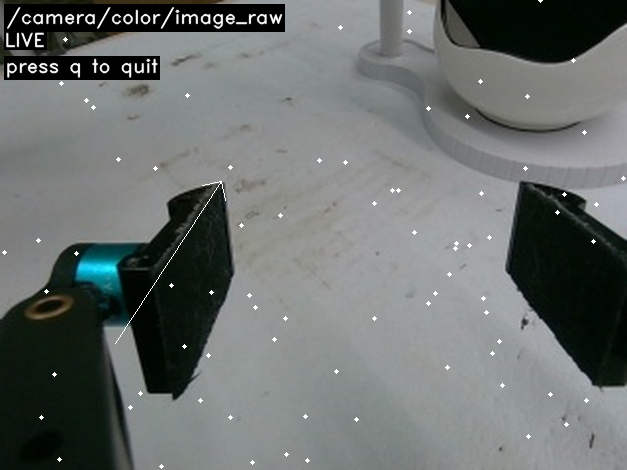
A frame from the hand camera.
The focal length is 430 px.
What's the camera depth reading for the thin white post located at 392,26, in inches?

14.0 inches from the camera.

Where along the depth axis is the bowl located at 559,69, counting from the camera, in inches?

It's roughly 8.2 inches from the lens.

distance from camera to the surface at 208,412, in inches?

6.9 inches from the camera.

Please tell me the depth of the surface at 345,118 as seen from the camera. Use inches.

About 13.0 inches.

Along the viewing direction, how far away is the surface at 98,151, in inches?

Close to 13.5 inches.

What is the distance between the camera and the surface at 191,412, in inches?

Roughly 7.0 inches from the viewpoint.

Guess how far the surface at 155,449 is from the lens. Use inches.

Roughly 6.6 inches from the viewpoint.

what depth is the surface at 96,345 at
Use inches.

Maybe 2.5 inches.

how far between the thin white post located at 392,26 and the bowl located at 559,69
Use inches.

About 7.2 inches.

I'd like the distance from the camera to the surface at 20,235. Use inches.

Around 11.0 inches.

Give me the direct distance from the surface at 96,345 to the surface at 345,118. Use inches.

Somewhere around 11.5 inches.

